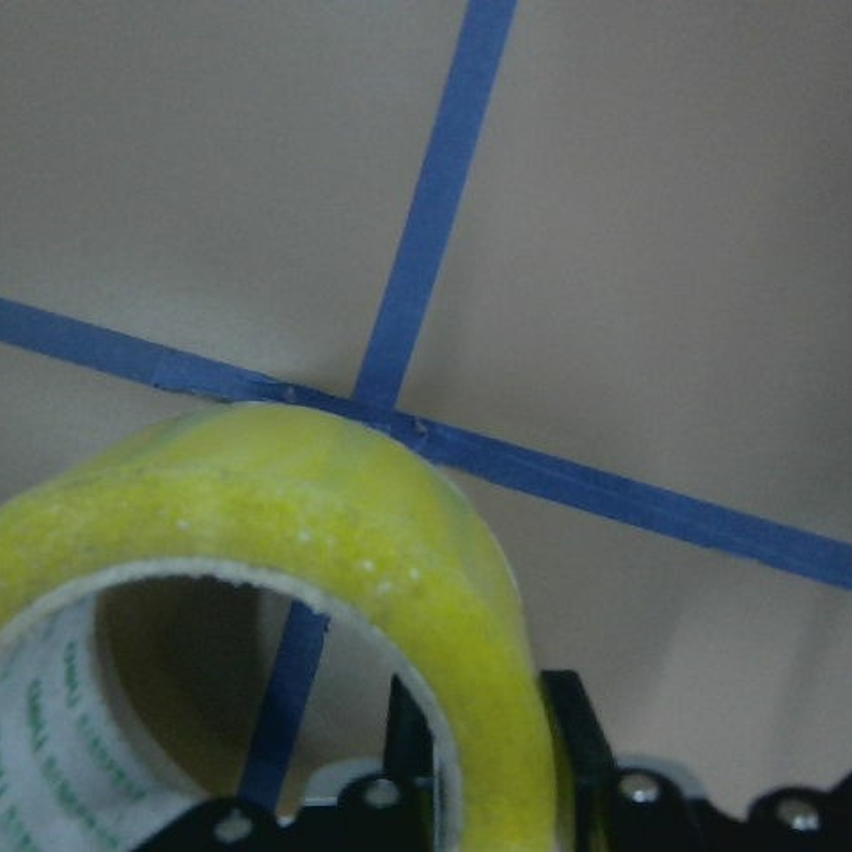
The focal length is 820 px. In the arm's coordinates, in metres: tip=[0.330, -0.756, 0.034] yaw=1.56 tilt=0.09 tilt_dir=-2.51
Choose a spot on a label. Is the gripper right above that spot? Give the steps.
Label: pixel (54, 780)
Spot straight below the gripper: (484, 725)
Offset right in the image ~ -0.079 m
Offset up in the image ~ -0.005 m
Image right, in the arm's axes = (cos(yaw), sin(yaw)) = (cos(1.56), sin(1.56)) = (0.011, 1.000)
Image up, in the arm's axes = (-sin(yaw), cos(yaw)) = (-1.000, 0.011)
Move = offset right * image right + offset up * image up = -0.079 * (0.011, 1.000) + (-0.005) * (-1.000, 0.011) = (0.004, -0.079) m
Target = tip + move = (0.330, -0.756) + (0.004, -0.079) = (0.334, -0.835) m
Distance to move = sqrt(0.004**2 + (-0.079)**2) = 0.079 m
Lined up (within 0.02 m)? 0.079 >= 0.02, so no
